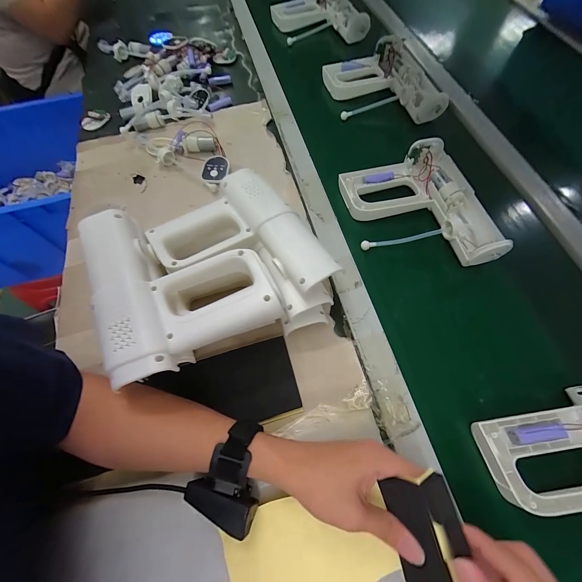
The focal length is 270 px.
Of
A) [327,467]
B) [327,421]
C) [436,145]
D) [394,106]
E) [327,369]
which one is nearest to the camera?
[327,467]

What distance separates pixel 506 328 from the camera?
1.399 feet

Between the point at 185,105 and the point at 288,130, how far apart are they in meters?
0.221

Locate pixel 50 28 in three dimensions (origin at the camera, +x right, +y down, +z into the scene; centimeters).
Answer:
(-68.0, -74.4, 76.2)

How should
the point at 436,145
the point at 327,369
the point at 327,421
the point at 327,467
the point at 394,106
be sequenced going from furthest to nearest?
the point at 394,106 > the point at 436,145 > the point at 327,369 > the point at 327,421 > the point at 327,467

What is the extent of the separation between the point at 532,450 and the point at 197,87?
81.4cm

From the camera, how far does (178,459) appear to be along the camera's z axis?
0.263m

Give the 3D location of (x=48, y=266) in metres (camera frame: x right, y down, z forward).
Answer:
(-0.648, -0.065, 0.718)

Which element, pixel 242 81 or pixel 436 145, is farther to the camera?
pixel 242 81

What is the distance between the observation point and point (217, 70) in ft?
2.103

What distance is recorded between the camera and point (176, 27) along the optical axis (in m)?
0.799

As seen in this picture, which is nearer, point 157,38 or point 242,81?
point 242,81

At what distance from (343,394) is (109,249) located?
323 millimetres

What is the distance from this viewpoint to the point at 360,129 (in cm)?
53.4

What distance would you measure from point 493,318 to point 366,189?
0.960 feet

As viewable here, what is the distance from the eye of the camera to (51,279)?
0.750 metres

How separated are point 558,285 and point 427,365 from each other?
221mm

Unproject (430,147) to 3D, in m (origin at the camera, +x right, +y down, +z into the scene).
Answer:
(0.226, -0.233, 0.437)

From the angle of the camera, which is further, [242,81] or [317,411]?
[242,81]

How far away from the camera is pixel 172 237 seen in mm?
357

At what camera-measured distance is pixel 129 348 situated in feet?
0.824

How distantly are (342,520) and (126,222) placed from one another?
37.6 centimetres

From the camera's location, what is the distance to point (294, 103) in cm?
92.9
